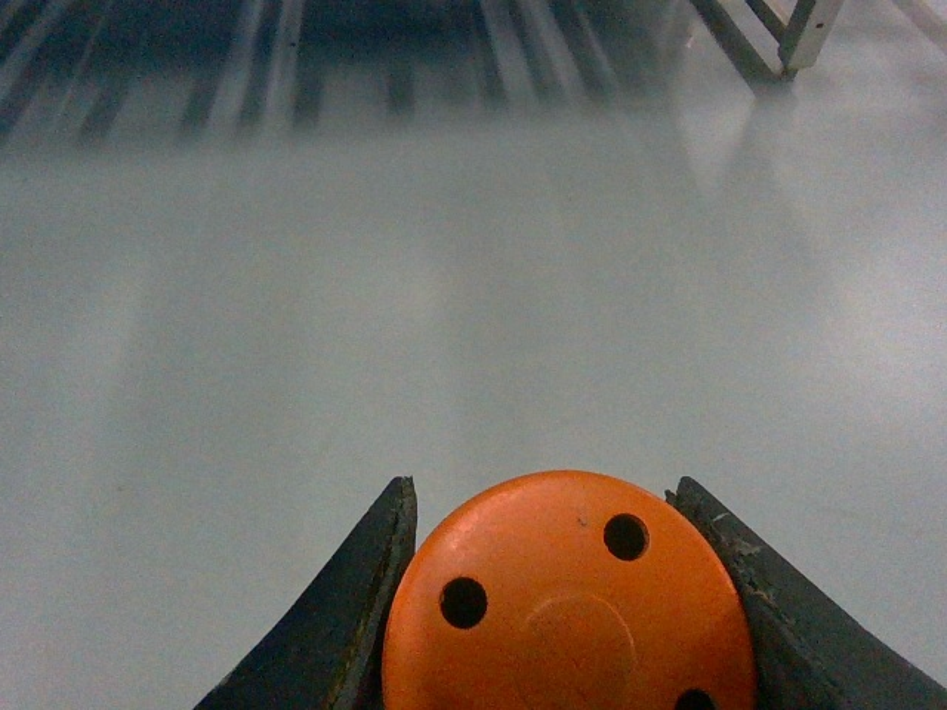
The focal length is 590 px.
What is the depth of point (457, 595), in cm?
7.4
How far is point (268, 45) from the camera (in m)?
1.274
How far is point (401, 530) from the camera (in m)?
0.083
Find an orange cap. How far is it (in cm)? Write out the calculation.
Position in the image: (564, 592)
Endpoints: (398, 590), (734, 590)
Size in the image = 734 - 398 = 336 px
True size ≈ 4.3 cm
Distance from the camera = focal length · true size / size in the image = 590 · 4.3 / 336 = 7.6 cm
